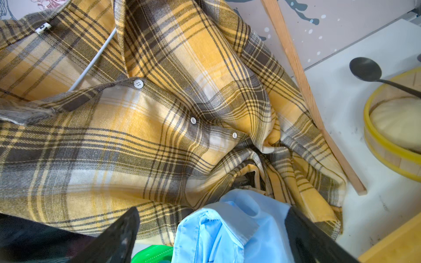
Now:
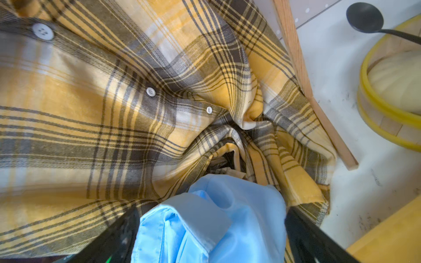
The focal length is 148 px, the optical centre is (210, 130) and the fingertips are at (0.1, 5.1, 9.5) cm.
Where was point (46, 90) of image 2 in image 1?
[133, 119]
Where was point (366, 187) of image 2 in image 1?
[375, 211]
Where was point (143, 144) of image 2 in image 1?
[183, 160]
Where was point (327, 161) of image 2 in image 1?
[338, 186]
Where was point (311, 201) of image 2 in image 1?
[325, 220]
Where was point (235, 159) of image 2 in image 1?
[255, 178]
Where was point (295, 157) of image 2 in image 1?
[310, 180]
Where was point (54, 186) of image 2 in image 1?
[124, 187]
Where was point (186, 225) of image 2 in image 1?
[225, 224]
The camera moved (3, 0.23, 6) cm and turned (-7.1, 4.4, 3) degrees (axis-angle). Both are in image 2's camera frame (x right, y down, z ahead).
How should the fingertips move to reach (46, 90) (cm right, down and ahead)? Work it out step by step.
In image 1: (133, 119)
Lens distortion: small
Corrected for the turn = (133, 119) rotated by (7.1, -4.4, -3) degrees = (116, 104)
Disparity in x = 116 - 46 = 70 px
Pixels from centre = 116 - 210 = -94 px
Depth = (focal length * move right - pixels from centre * move ahead) / disparity = (148 * 3 - (-94) * 6) / 70 = (444 - (-564)) / 70 = 1008 / 70 = 14.4 cm
Right of the camera ≈ -16.1 cm
Down from the camera ≈ -3.6 cm
Offset = (right, down, depth) - fingertips = (-16.1, -3.6, 14.4) - (0.1, 5.1, 9.5) = (-16.2, -8.7, 4.9) cm
Between the fingers? no
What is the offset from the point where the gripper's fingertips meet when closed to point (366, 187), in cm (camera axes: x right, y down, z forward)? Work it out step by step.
In image 1: (375, 211)
Lens distortion: small
Corrected for the turn = (375, 211) rotated by (7.1, -4.4, -3) degrees = (347, 176)
Disparity in x = 347 - 366 = -19 px
Pixels from centre = 347 - 210 = 137 px
Depth = (focal length * move right - pixels from centre * move ahead) / disparity = (148 * 3 - 137 * 6) / (-19) = (444 - 822) / (-19) = -378 / (-19) = 19.9 cm
Right of the camera ≈ 21.1 cm
Down from the camera ≈ 7.2 cm
Offset = (right, down, depth) - fingertips = (21.1, 7.2, 19.9) - (0.1, 5.1, 9.5) = (21.0, 2.1, 10.4) cm
Between the fingers? no
